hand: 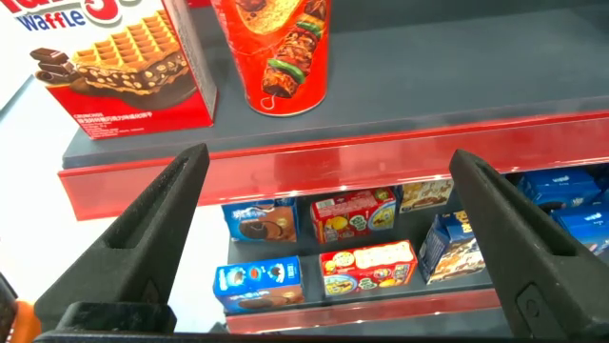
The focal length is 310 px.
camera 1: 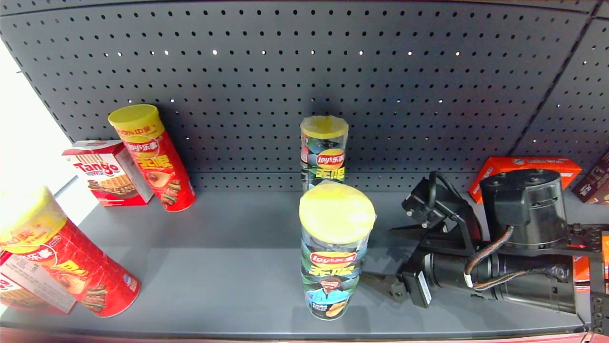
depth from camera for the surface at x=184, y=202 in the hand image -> ~10.4 cm
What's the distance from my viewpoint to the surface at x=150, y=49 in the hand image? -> ~19.3 cm
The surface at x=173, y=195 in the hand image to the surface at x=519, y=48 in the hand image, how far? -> ~27.0 cm
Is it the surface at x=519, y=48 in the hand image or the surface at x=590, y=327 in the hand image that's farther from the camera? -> the surface at x=519, y=48 in the hand image
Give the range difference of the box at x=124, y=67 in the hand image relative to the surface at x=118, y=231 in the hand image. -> ~11.7 cm
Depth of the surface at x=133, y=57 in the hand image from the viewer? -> ~19.5 cm
